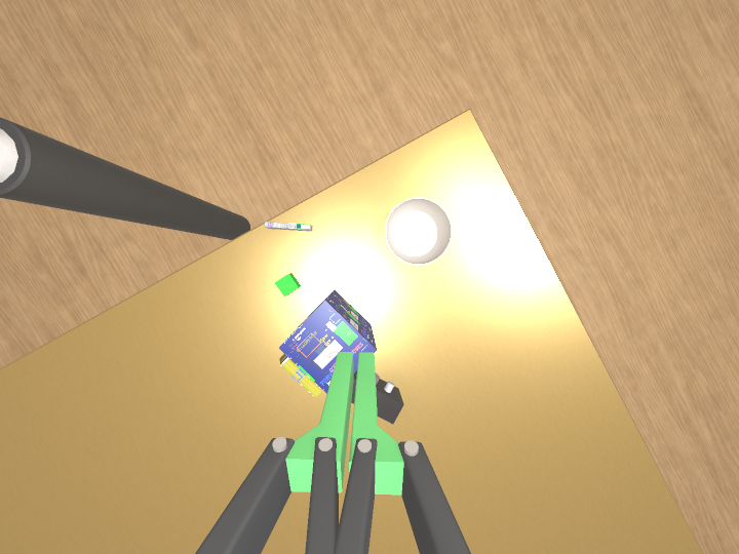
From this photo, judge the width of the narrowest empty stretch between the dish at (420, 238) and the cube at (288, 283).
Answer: ~11.6cm.
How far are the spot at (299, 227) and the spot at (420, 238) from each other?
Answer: ~14.7cm.
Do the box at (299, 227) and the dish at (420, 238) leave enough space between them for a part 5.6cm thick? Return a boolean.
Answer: True
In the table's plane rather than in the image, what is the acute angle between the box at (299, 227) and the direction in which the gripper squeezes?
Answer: ~2 degrees.
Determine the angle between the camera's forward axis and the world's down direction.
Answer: ~3 degrees.
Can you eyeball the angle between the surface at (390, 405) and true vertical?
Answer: ~89 degrees.
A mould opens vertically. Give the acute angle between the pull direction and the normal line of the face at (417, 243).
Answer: ~0 degrees.
